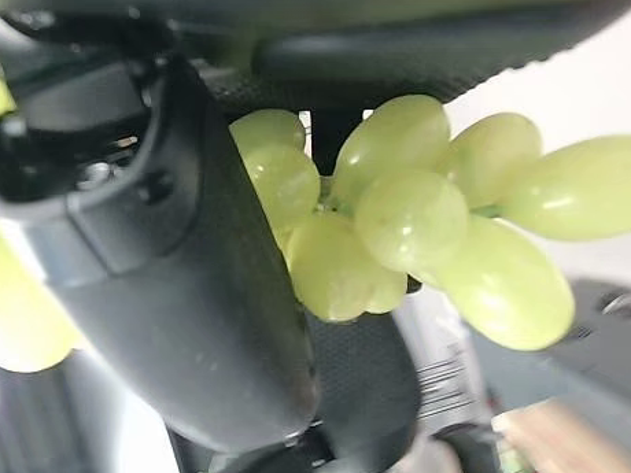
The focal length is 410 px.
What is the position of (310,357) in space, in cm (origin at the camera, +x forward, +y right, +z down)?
(9.6, -0.1, 2.8)

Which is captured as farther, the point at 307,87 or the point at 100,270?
the point at 307,87

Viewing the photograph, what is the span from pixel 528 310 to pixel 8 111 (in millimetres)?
102

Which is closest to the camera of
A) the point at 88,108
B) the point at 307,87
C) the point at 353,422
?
the point at 88,108

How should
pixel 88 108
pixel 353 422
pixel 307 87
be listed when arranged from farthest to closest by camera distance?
pixel 353 422 → pixel 307 87 → pixel 88 108

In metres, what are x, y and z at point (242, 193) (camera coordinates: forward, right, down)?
(0.072, -0.013, -0.008)

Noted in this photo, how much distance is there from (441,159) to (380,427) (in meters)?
0.17

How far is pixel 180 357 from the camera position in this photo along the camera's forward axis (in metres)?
0.07

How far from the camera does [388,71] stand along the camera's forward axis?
0.259 ft

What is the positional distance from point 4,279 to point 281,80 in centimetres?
7.1

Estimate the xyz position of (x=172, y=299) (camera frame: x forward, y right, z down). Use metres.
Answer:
(0.065, -0.023, 0.010)

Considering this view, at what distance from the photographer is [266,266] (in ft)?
0.26

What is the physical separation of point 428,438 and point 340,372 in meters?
0.11

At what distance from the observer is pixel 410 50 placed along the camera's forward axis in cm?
6.7

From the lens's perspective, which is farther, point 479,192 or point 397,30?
point 479,192

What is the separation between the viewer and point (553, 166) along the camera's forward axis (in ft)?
0.32

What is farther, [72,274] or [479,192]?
[479,192]

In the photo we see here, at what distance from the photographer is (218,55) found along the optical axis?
67mm

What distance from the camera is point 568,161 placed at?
9.6 centimetres

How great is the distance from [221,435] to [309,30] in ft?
0.25

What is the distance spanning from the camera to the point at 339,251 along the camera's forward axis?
10.1cm

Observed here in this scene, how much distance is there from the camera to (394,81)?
3.37 inches
